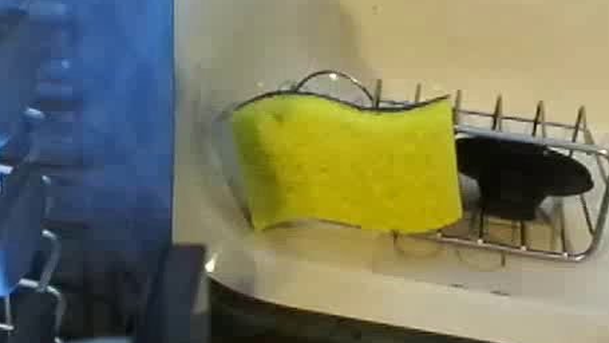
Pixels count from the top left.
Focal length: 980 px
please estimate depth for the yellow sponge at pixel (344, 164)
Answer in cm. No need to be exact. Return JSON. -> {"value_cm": 51}
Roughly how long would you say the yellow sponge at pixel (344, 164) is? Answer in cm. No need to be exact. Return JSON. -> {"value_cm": 11}
